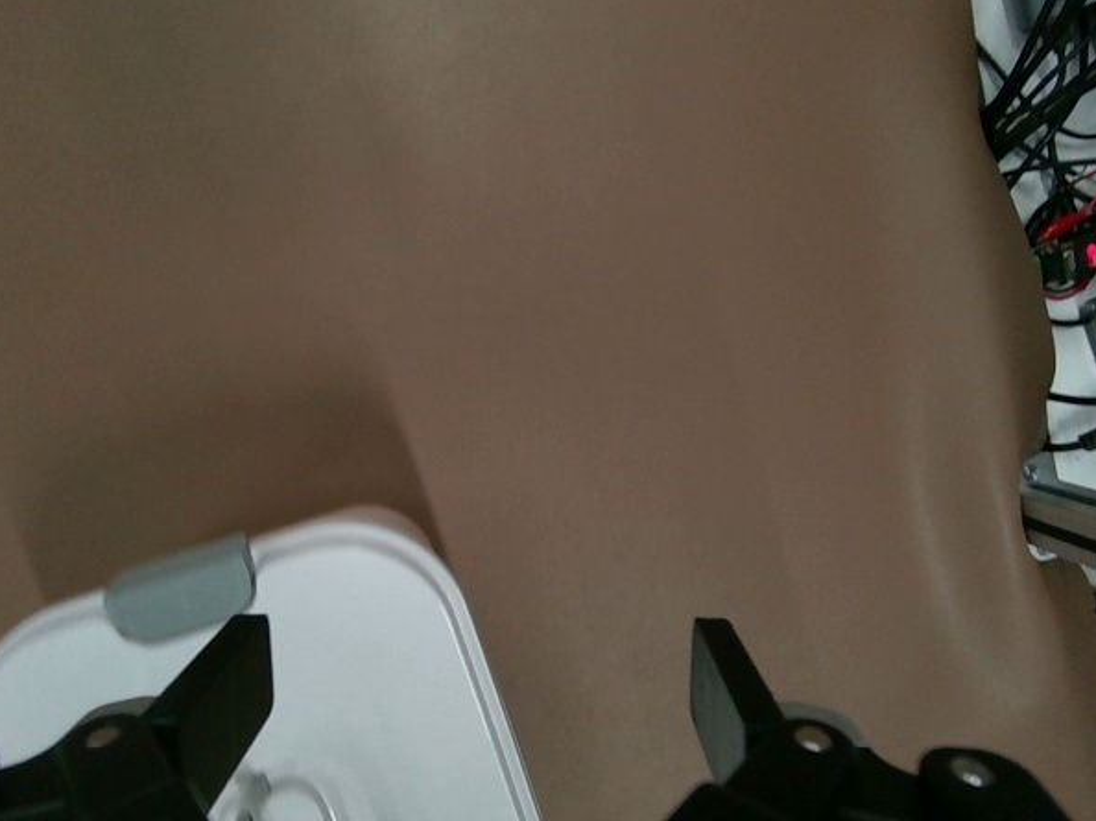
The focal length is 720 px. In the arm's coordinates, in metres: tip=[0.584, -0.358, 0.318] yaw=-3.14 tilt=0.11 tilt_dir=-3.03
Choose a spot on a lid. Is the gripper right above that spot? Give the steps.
Lid: pixel (386, 727)
Spot straight below the gripper: (458, 443)
Gap right in the picture ≈ -0.039 m
Gap up in the picture ≈ -0.112 m
Picture right, in the arm's axes = (cos(yaw), sin(yaw)) = (cos(-3.14), sin(-3.14)) = (-1.000, -0.002)
Picture up, in the arm's axes = (-sin(yaw), cos(yaw)) = (0.002, -1.000)
Move = gap right × picture right + gap up × picture up = -0.039 × (-1.000, -0.002) + (-0.112) × (0.002, -1.000) = (0.039, 0.112) m
Target = tip + move = (0.584, -0.358) + (0.039, 0.112) = (0.623, -0.246) m
Distance to move = √(0.039² + 0.112²) = 0.119 m
Lined up (within 0.02 m)? 0.119 ≥ 0.02, so no
